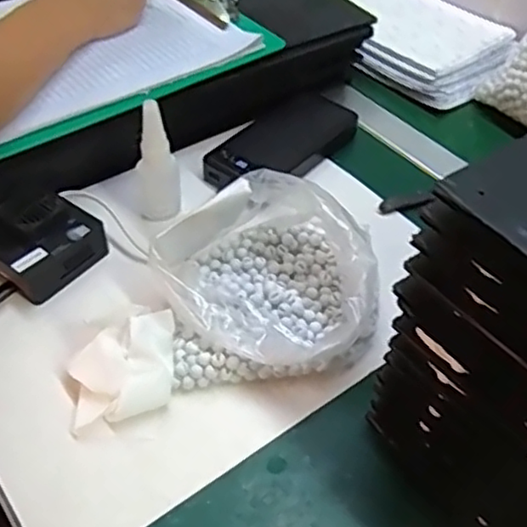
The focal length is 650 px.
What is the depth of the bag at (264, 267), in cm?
47.0
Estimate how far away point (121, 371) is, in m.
0.40
